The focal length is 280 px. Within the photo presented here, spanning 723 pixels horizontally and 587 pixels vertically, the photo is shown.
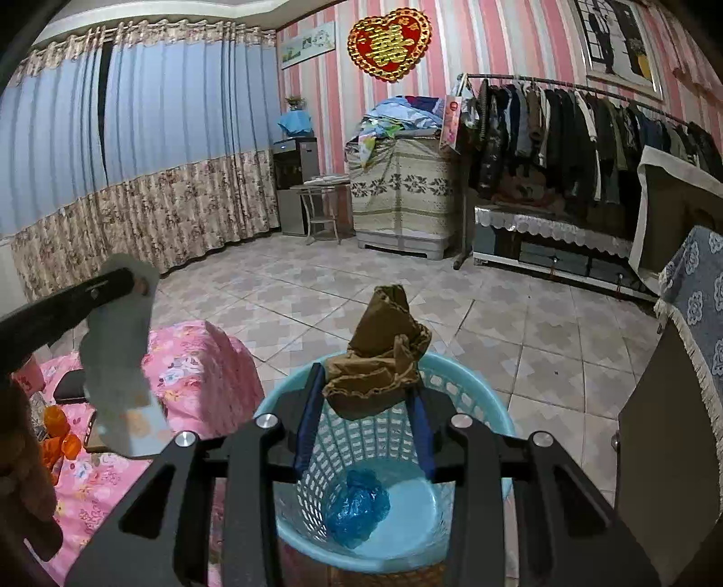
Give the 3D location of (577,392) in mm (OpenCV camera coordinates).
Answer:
(793, 354, 761)

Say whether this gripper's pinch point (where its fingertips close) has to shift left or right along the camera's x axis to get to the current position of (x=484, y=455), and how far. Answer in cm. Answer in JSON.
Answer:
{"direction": "right", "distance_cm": 3.0}

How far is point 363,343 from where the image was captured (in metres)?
0.123

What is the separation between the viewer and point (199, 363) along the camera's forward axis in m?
0.361

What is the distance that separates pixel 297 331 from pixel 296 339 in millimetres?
70

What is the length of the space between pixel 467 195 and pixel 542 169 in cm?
62.5

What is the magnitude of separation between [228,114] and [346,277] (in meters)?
2.113

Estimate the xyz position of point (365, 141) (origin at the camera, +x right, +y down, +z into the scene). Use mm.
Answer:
(20, -1101, 1758)

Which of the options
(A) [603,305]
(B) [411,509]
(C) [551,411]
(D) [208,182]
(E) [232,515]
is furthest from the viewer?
(D) [208,182]

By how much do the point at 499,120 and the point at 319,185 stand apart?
57.13 inches

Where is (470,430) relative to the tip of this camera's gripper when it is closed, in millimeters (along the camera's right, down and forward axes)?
(30, 2, -59)

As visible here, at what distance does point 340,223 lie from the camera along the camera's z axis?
2596mm

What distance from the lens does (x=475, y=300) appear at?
140.3cm

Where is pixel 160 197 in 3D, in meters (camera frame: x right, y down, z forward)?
(-1.786, -0.873, 1.860)

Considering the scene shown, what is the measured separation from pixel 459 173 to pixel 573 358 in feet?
4.684

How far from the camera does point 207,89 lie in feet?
5.901

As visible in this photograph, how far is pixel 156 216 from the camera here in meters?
1.880

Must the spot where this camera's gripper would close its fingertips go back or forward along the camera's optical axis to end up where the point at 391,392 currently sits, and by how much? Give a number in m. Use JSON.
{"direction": "back", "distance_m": 0.036}

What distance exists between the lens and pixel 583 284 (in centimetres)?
147.5

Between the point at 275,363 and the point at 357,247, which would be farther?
the point at 357,247

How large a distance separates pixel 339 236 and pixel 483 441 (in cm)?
257.2

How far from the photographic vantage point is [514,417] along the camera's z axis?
737 millimetres

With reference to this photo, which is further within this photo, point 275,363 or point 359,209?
point 359,209

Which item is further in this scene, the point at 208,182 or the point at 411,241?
the point at 208,182

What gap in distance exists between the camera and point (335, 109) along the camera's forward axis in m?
2.263

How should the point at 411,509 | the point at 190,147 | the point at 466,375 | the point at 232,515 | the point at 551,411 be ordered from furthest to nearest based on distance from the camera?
1. the point at 190,147
2. the point at 551,411
3. the point at 411,509
4. the point at 466,375
5. the point at 232,515

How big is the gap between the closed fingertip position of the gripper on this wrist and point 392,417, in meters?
0.274
